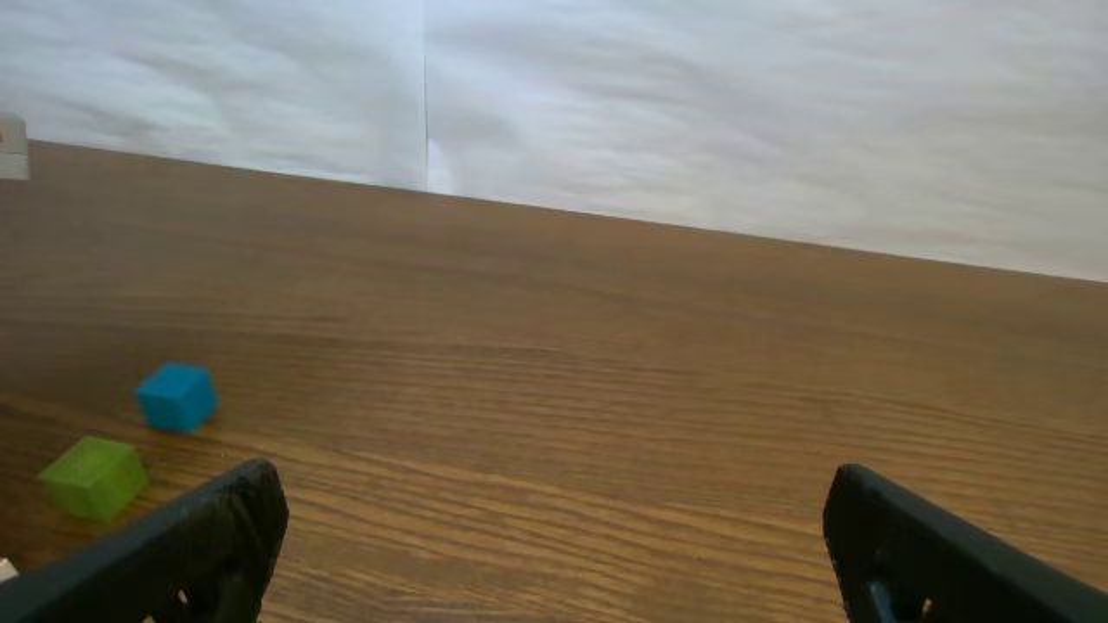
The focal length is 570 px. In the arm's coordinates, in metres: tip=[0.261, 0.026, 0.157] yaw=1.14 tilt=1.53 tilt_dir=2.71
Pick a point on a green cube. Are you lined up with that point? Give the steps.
Green cube: pixel (94, 478)
Where the gripper would land if lowered straight down: below the image
Offset right in the image ≈ -0.202 m
Offset up in the image ≈ 0.109 m
Image right, in the arm's axes = (cos(yaw), sin(yaw)) = (cos(1.14), sin(1.14)) = (0.418, 0.909)
Image up, in the arm's axes = (-sin(yaw), cos(yaw)) = (-0.909, 0.418)
Move = offset right · image right + offset up · image up = -0.202 · (0.418, 0.909) + 0.109 · (-0.909, 0.418) = (-0.184, -0.138) m
Goal = tip + move = (0.261, 0.026) + (-0.184, -0.138) = (0.077, -0.112) m
Distance to move = √((-0.184)² + (-0.138)²) = 0.230 m
Lined up (within 0.02 m)? 0.230 ≥ 0.02, so no
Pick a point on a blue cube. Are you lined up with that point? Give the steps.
Blue cube: pixel (175, 391)
Where the gripper would land if lowered straight down: below the image
Offset right in the image ≈ -0.204 m
Offset up in the image ≈ 0.174 m
Image right, in the arm's axes = (cos(yaw), sin(yaw)) = (cos(1.14), sin(1.14)) = (0.418, 0.909)
Image up, in the arm's axes = (-sin(yaw), cos(yaw)) = (-0.909, 0.418)
Move = offset right · image right + offset up · image up = -0.204 · (0.418, 0.909) + 0.174 · (-0.909, 0.418) = (-0.243, -0.113) m
Goal = tip + move = (0.261, 0.026) + (-0.243, -0.113) = (0.018, -0.087) m
Distance to move = √((-0.243)² + (-0.113)²) = 0.268 m
Lined up (within 0.02 m)? 0.268 ≥ 0.02, so no
